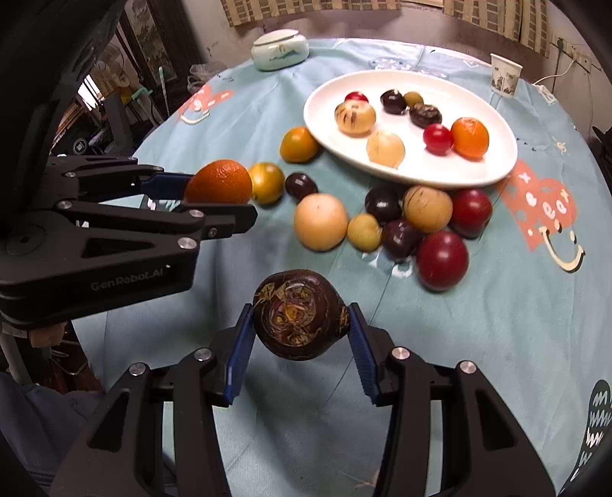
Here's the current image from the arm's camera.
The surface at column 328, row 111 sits 257 mm from the camera.
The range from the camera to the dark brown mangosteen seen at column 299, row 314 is 101 mm.
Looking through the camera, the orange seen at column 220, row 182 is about 124 mm away.
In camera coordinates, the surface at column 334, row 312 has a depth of 104 mm.
